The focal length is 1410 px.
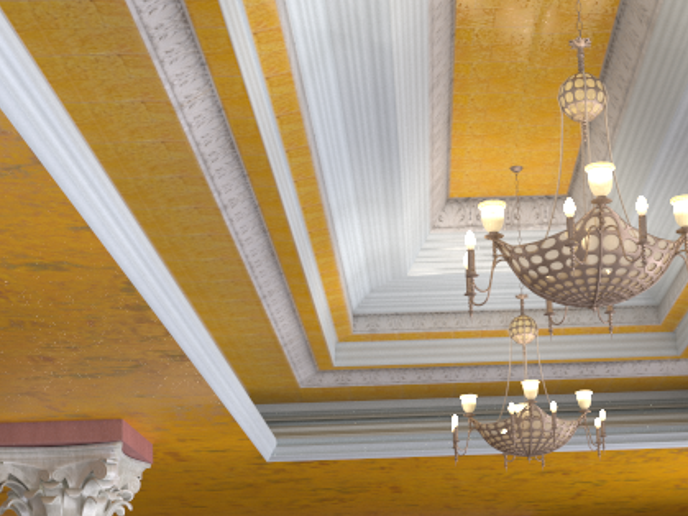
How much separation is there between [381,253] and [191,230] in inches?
111

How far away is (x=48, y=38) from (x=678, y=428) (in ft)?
24.4

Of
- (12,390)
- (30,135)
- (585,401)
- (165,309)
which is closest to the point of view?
(30,135)

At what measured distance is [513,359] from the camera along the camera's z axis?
1129 cm

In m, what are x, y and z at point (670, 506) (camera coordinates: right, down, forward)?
(3.74, 2.82, 15.67)

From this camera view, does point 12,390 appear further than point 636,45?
Yes

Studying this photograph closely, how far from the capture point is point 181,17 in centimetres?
563

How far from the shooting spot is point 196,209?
7440mm

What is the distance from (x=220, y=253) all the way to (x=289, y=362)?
2.75 meters

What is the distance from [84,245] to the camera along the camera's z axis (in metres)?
6.17

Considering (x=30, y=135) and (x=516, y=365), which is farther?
(x=516, y=365)

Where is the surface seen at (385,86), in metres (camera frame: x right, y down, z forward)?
(0.23, -0.87, 7.62)

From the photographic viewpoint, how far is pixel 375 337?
11.3 meters

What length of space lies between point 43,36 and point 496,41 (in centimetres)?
335

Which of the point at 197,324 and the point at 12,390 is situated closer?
the point at 197,324

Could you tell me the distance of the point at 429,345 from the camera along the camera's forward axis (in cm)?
1135

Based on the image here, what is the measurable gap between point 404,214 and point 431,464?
10.7ft

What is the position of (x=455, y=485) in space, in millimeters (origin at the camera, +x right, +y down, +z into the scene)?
(1071, 2193, 13476)

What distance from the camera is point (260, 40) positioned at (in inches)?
247

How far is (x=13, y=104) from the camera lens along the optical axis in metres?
4.84

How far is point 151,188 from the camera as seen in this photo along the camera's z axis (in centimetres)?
714

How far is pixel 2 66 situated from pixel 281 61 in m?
2.04

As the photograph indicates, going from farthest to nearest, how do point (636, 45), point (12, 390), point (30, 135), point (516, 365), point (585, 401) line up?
point (516, 365) > point (585, 401) > point (12, 390) > point (636, 45) > point (30, 135)
